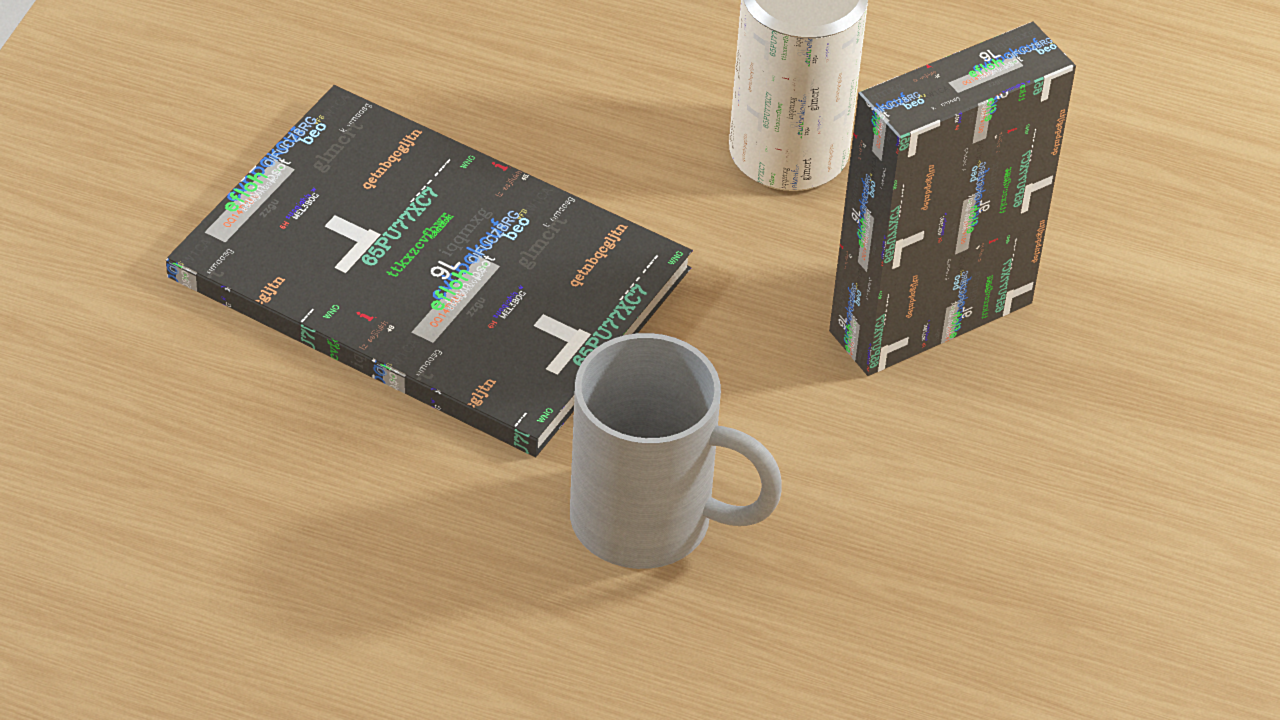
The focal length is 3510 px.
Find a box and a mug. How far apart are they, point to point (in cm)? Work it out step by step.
Box: at (949, 196), depth ≈ 174.7 cm
Mug: at (654, 478), depth ≈ 167.8 cm
Offset in the image plane ≈ 20.2 cm
Depth offset = 174.7 − 167.8 = 6.9 cm
Total distance = √(offset in the image plane² + depth offset²) = √(20.2² + 6.9²) = 21.3 cm
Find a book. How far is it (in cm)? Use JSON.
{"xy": [429, 266], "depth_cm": 184.0}
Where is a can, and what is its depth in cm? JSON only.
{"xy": [795, 90], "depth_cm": 184.6}
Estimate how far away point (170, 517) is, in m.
1.740
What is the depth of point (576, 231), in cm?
186.1
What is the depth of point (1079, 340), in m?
1.844
